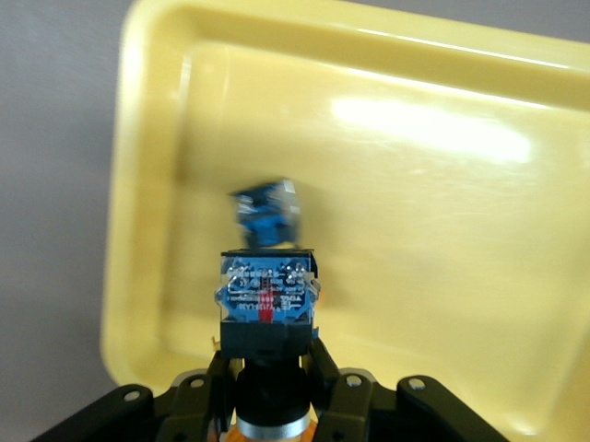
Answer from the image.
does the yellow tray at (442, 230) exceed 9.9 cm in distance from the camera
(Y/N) Y
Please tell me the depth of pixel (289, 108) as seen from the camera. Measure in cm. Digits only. 21.6
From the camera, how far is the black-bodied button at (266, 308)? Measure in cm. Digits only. 12.7
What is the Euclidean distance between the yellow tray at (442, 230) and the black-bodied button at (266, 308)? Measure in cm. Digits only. 14.1
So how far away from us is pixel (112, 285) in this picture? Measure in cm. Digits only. 22.6
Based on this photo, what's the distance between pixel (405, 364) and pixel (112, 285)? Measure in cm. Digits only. 20.2
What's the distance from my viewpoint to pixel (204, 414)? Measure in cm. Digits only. 9.4
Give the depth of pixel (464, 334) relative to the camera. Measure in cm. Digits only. 23.6
